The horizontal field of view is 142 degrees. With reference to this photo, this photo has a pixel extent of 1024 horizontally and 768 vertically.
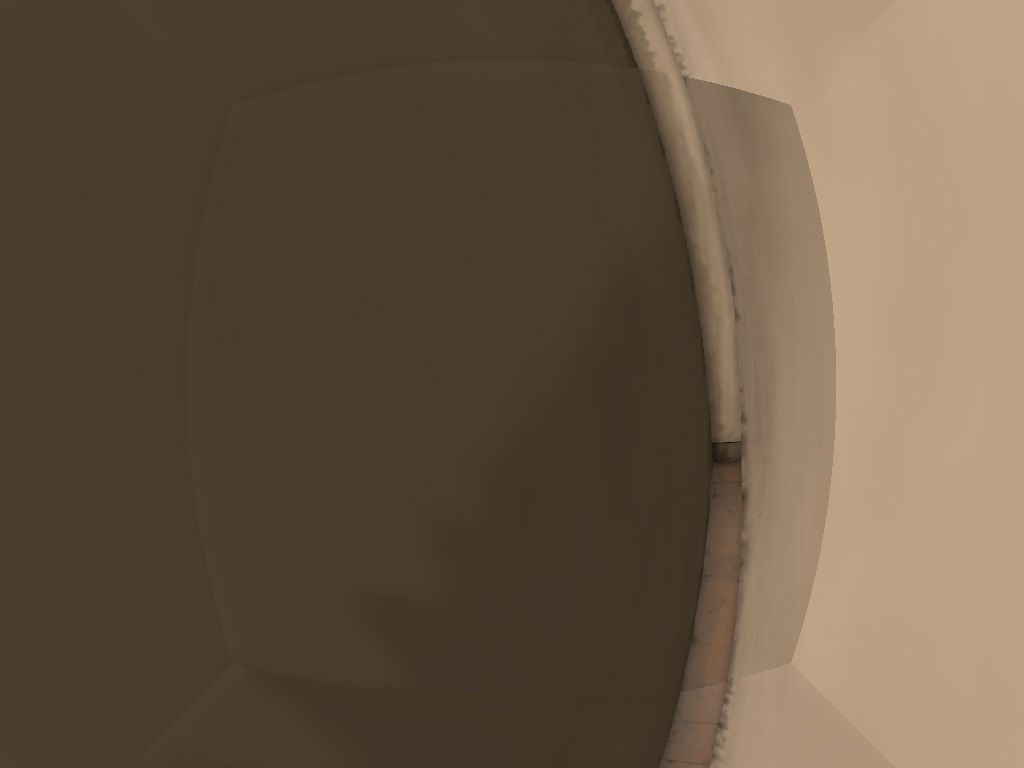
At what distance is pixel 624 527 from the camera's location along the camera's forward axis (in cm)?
34.8

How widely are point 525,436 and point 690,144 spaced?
151.2 centimetres

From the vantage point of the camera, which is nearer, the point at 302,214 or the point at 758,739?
the point at 302,214

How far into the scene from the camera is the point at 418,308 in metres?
0.138

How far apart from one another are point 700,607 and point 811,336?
1439mm

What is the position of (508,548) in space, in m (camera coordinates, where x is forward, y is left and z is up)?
(0.177, 0.002, -0.075)

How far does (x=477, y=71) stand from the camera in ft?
0.595

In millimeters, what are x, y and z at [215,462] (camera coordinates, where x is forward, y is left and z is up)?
(74, 66, -17)

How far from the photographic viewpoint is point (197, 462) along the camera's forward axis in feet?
0.230

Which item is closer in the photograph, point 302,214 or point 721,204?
point 302,214

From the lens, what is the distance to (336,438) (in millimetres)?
105

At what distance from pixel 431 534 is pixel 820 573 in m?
0.200

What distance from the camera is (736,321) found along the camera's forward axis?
4.522 feet

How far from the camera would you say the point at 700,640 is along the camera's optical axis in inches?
44.44

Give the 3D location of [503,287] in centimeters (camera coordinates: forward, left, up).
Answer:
(19.0, 0.4, 4.5)

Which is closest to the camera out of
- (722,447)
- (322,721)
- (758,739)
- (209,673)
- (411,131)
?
(209,673)

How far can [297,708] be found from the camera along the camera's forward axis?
7.7 centimetres

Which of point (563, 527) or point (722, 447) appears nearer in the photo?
point (563, 527)

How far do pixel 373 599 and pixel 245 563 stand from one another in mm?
45

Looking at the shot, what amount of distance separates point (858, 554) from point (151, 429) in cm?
21.7

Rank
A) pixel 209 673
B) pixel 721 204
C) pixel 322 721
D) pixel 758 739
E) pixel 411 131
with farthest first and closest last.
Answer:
1. pixel 721 204
2. pixel 758 739
3. pixel 411 131
4. pixel 322 721
5. pixel 209 673

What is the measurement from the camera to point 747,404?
3.462ft

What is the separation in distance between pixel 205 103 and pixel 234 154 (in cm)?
1.8
